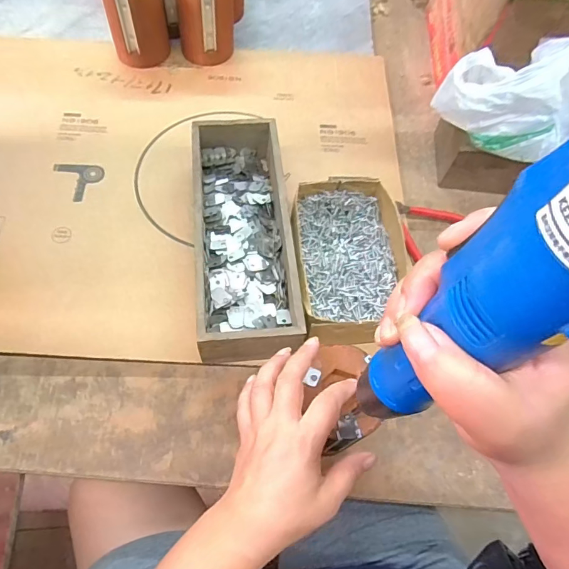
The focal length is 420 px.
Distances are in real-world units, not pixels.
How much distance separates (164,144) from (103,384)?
32.6cm

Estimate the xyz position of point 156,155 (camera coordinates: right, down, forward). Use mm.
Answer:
(-170, -165, 554)

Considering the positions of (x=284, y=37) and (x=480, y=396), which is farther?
(x=284, y=37)

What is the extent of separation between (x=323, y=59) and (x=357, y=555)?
0.662 metres

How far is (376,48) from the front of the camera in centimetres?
71.7

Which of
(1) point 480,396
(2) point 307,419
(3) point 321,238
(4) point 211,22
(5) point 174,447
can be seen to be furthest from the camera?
(4) point 211,22

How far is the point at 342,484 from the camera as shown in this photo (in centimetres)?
28.0

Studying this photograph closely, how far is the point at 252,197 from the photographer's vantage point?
0.510 metres

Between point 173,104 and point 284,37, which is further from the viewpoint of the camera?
point 284,37

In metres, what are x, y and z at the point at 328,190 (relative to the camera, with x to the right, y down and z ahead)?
(0.048, -0.106, 0.503)

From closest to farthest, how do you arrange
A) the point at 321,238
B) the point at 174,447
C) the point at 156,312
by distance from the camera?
the point at 174,447, the point at 156,312, the point at 321,238

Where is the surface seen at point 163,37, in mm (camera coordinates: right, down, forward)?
(-178, -350, 628)

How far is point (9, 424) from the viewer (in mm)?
381

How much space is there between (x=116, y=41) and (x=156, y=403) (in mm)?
522

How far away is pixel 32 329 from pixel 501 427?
0.444 meters

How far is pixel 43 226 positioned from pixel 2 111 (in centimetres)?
21.6

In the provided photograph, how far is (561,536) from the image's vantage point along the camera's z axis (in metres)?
0.199

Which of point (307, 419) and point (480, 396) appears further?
point (307, 419)

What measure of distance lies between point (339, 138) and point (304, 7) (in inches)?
11.64

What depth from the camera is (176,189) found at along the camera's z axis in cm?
52.7

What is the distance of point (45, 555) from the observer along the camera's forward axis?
0.623m

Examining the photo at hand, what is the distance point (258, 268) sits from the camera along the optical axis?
447 mm

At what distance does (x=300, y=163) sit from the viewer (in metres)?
0.573
